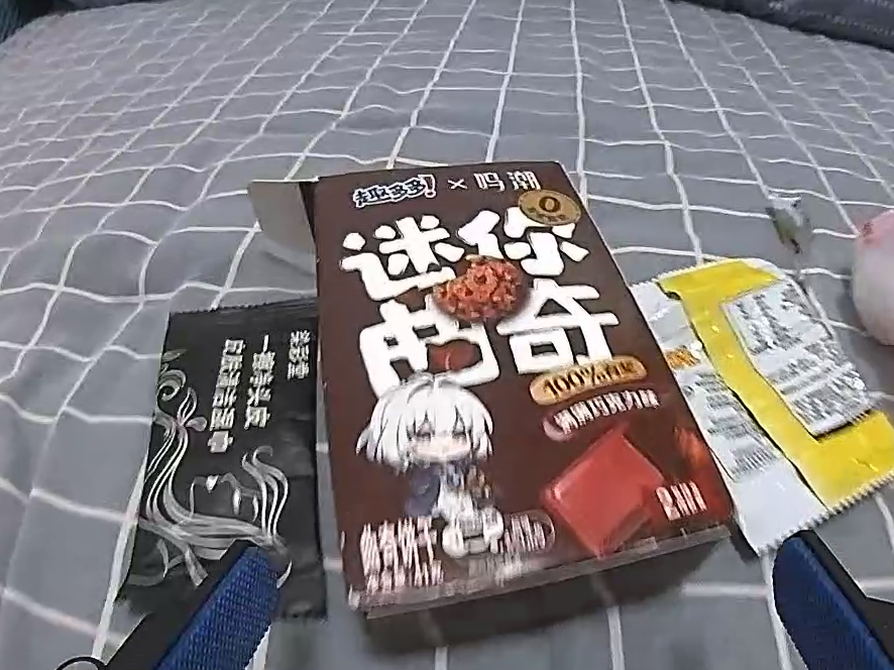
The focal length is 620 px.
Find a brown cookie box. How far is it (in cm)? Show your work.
Pixel: (498, 392)
Edges: (322, 403), (654, 337)
Apparent size = sqrt((654 - 322)**2 + (403 - 337)**2) = 338 px
Real size ~ 8.9 cm
Distance = focal length * real size / apparent size = 620 * 8.9 / 338 = 16.3 cm
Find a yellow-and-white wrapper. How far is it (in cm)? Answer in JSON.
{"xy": [780, 401], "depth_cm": 20.2}
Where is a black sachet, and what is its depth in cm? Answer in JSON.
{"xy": [225, 451], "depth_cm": 17.5}
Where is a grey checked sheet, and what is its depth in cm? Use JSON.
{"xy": [21, 341], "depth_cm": 21.0}
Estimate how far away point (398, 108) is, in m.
0.357
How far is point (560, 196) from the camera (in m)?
0.207
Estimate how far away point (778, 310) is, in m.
0.224
